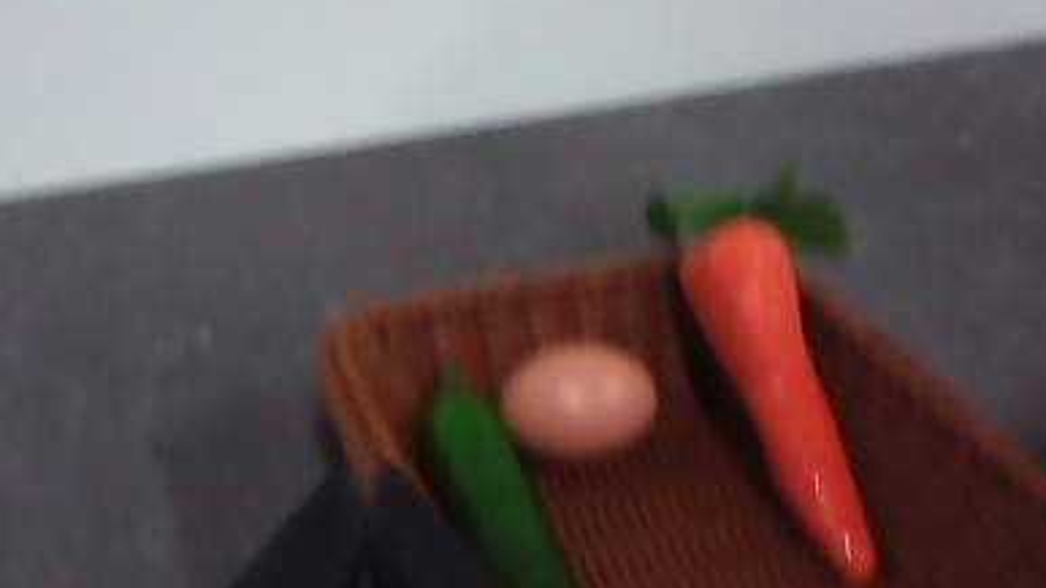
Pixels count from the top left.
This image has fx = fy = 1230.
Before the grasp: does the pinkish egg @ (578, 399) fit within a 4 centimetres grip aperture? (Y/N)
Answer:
N
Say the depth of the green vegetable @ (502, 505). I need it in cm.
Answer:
41.0 centimetres
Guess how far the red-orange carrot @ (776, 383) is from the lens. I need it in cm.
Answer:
44.4 centimetres
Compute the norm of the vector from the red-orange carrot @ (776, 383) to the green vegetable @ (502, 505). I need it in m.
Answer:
0.113 metres
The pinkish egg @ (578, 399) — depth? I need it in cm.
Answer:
45.6 centimetres
